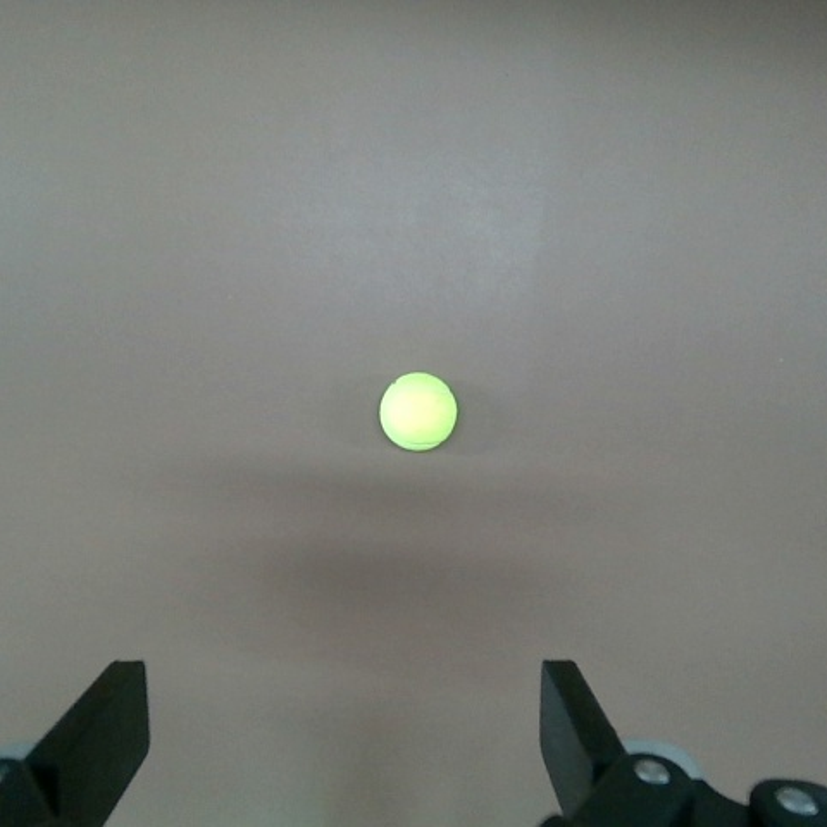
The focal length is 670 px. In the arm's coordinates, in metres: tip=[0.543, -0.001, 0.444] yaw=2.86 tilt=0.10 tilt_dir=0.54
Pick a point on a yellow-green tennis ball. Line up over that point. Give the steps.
Yellow-green tennis ball: at (416, 404)
Going straight down, the gripper lands at: (411, 416)
Offset right in the picture ≈ 0.004 m
Offset up in the picture ≈ 0.011 m
Picture right, in the arm's axes = (cos(yaw), sin(yaw)) = (cos(2.86), sin(2.86)) = (-0.961, 0.278)
Picture up, in the arm's axes = (-sin(yaw), cos(yaw)) = (-0.278, -0.961)
Move = offset right × picture right + offset up × picture up = 0.004 × (-0.961, 0.278) + 0.011 × (-0.278, -0.961) = (-0.007, -0.009) m
Target = tip + move = (0.543, -0.001) + (-0.007, -0.009) = (0.536, -0.010) m
Length of the move = √((-0.007)² + (-0.009)²) = 0.011 m
Lined up before the move (within 0.02 m)? 0.011 < 0.02, so yes
